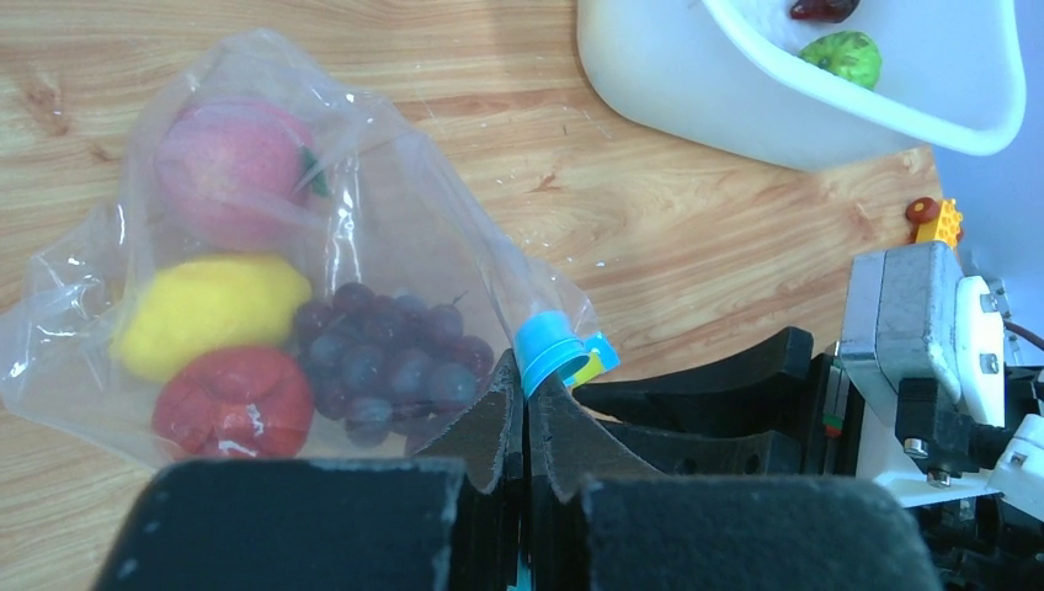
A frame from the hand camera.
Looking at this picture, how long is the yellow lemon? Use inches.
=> 3.5
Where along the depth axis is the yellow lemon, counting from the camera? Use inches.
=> 9.6
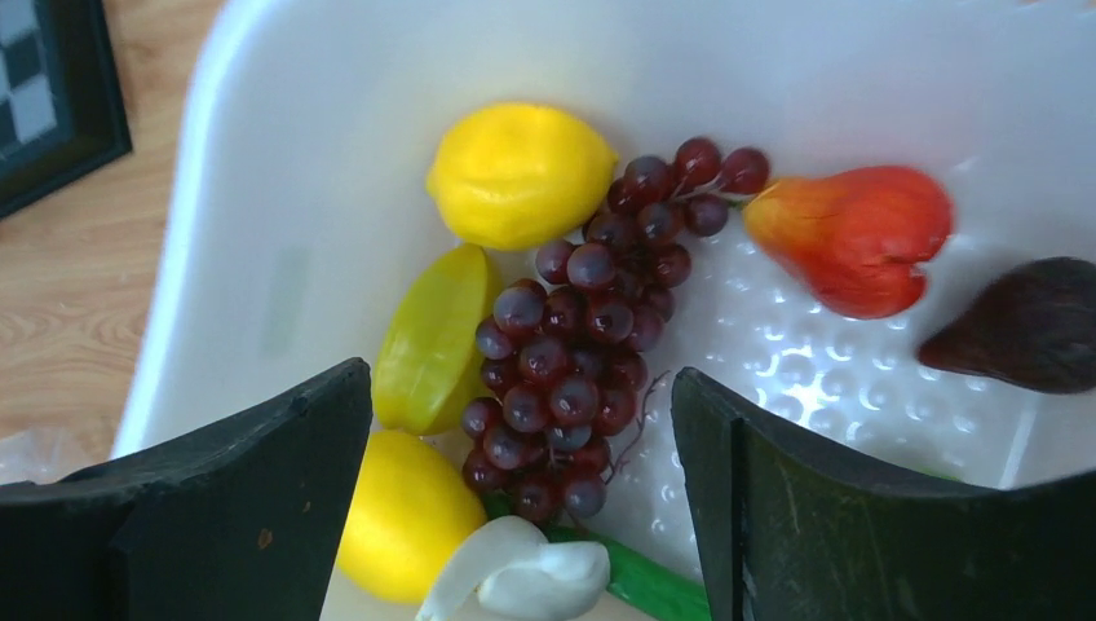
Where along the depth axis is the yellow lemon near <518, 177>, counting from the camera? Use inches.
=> 9.1
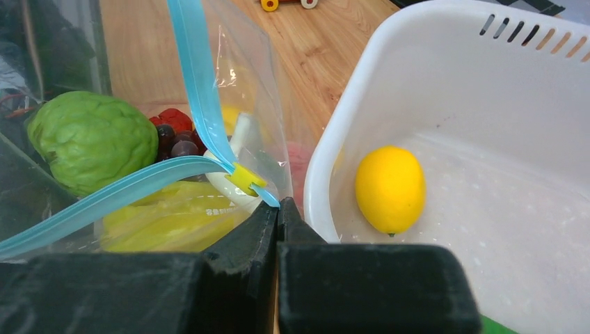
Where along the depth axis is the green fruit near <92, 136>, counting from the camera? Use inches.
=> 7.0
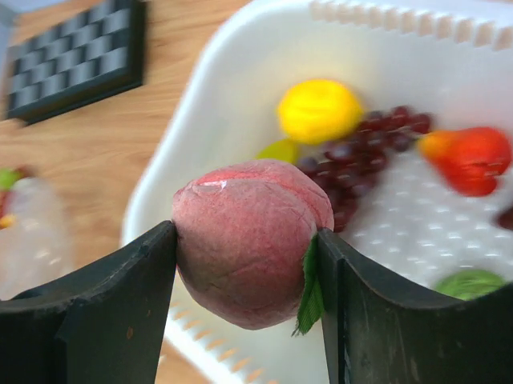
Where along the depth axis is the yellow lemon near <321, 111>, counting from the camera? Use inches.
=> 13.2
